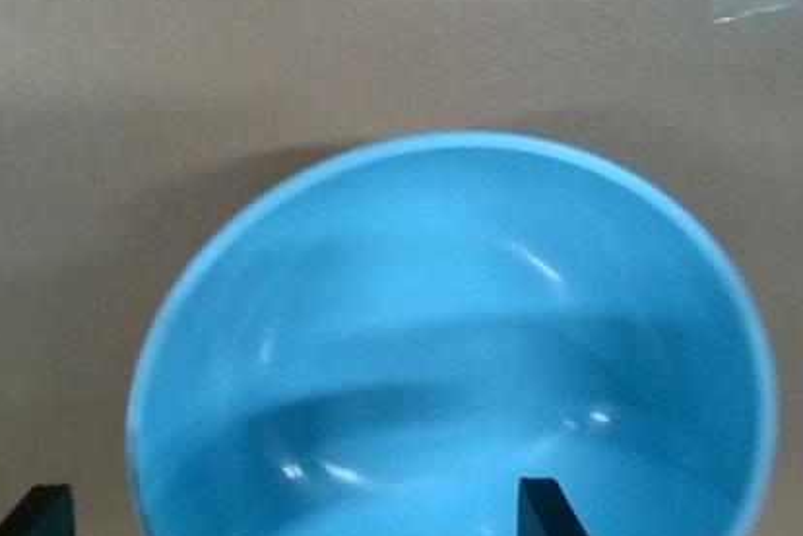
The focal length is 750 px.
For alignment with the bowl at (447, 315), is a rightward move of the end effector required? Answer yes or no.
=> yes
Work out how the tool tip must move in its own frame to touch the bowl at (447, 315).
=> 3.7 centimetres right, 3.1 centimetres up, 4.3 centimetres forward
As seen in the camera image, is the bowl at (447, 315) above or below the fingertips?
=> above
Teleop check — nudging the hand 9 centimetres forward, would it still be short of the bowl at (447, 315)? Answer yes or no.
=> no
